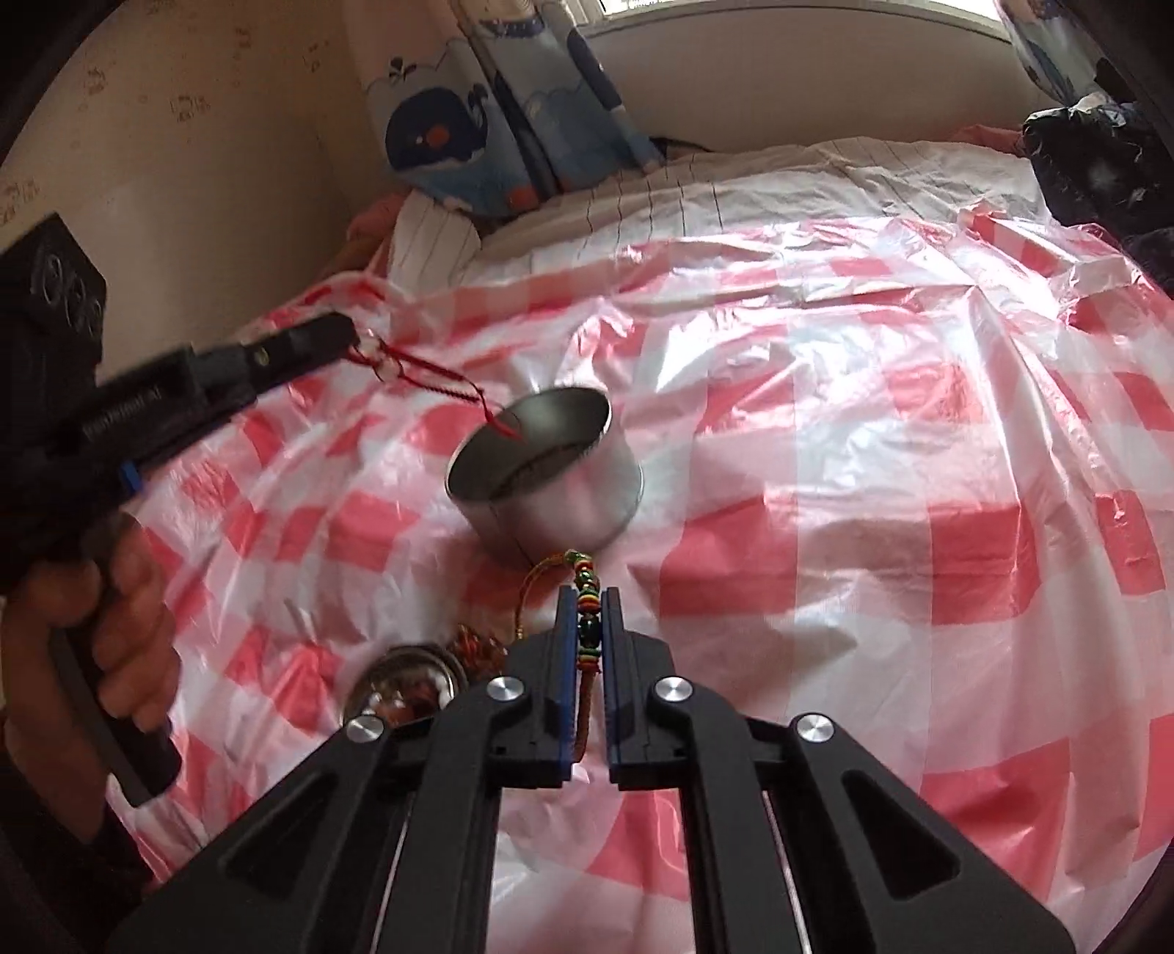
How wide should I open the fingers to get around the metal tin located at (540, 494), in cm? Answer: Around 9 cm across.
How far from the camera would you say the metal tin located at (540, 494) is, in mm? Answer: Maybe 201 mm.
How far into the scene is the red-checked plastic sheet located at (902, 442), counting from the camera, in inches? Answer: It's about 7 in away.
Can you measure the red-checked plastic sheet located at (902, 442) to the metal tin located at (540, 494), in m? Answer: I'd say 0.17 m.
